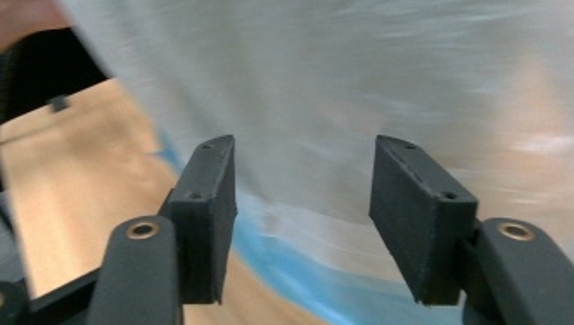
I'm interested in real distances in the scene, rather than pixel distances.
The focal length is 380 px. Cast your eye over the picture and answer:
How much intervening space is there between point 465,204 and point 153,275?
59 mm

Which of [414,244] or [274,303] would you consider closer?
[414,244]

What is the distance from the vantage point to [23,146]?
0.391 metres

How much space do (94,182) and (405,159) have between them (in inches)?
11.79

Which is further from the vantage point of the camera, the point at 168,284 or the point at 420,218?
the point at 420,218

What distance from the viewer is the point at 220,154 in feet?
0.334

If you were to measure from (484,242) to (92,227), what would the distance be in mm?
274

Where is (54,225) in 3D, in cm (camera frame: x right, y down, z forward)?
(-17.8, 4.8, 28.2)

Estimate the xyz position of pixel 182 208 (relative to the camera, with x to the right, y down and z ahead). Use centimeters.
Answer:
(-2.1, 0.9, 7.5)

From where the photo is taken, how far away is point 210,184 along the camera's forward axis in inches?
3.24

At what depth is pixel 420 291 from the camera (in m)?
0.083

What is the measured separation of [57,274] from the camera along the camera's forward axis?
244 mm

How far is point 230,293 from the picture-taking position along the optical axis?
215mm

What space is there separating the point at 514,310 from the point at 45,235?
30.6 cm

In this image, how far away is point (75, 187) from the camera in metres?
0.318

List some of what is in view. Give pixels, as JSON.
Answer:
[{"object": "bag", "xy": [391, 49]}]

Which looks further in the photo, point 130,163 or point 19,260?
point 19,260

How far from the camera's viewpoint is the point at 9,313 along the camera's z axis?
5.8 cm
